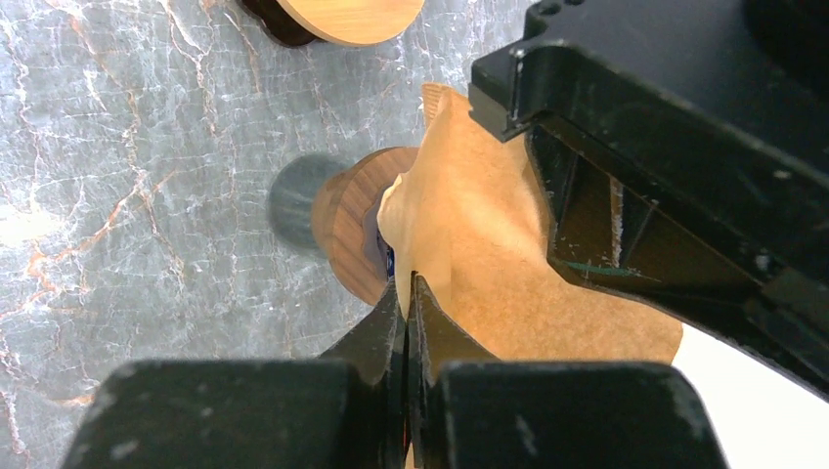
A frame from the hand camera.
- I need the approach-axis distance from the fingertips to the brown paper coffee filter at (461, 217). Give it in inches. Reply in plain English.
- I'd say 0.3 inches.
